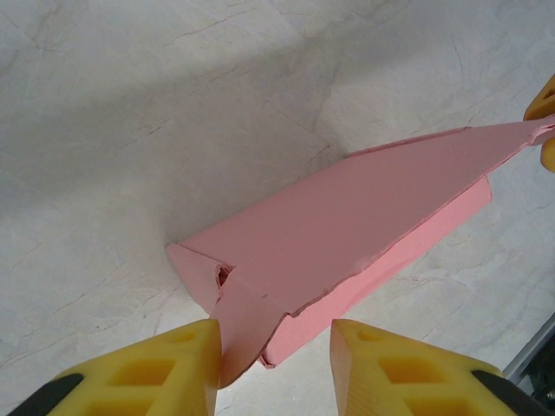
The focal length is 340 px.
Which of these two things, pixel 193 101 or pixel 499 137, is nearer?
pixel 499 137

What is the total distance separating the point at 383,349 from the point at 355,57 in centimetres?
25.8

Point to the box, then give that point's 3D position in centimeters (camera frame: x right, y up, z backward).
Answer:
(365, 208), at (3.5, 0.0, -12.8)

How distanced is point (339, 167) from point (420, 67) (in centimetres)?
15.5

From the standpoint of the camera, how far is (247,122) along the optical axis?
23.2 cm

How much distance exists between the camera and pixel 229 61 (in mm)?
228

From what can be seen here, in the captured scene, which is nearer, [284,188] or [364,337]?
[364,337]

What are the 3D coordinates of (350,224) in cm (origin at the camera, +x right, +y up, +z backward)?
(2.7, -0.5, -11.8)

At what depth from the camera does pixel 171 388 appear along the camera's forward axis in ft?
0.193

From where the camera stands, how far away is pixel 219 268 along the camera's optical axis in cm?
12.3

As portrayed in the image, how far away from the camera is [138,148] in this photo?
0.659 ft

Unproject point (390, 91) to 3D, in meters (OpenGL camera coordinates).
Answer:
(0.101, 0.101, -0.290)

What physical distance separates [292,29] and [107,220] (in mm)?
185

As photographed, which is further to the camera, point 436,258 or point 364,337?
point 436,258

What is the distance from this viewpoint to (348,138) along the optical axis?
0.269 meters

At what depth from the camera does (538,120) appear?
0.145 meters

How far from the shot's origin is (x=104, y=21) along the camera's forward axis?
195 millimetres

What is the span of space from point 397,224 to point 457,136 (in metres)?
0.097
